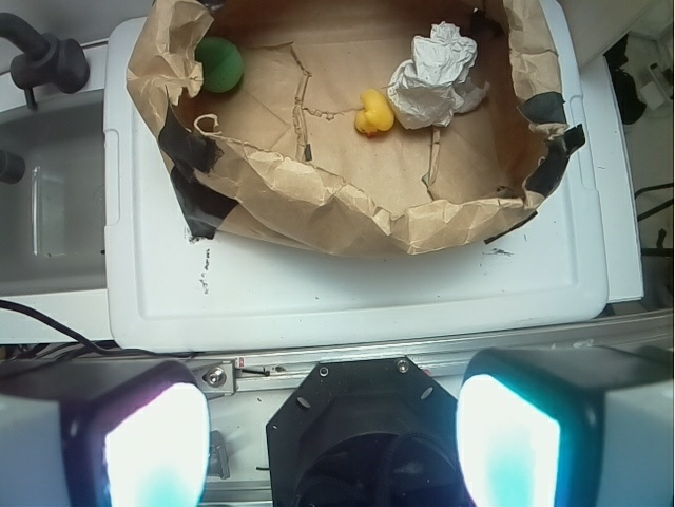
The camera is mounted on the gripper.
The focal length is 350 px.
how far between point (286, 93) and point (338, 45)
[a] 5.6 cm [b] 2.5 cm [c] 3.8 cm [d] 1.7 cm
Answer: [a] 5.6 cm
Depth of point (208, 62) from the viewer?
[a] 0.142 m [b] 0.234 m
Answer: [b] 0.234 m
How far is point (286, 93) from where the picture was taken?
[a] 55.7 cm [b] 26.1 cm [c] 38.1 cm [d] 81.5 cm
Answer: [b] 26.1 cm
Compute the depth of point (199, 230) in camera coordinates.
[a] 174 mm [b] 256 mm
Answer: [b] 256 mm
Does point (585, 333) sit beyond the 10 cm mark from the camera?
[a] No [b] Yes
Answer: [b] Yes
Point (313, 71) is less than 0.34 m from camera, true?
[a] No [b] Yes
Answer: [b] Yes
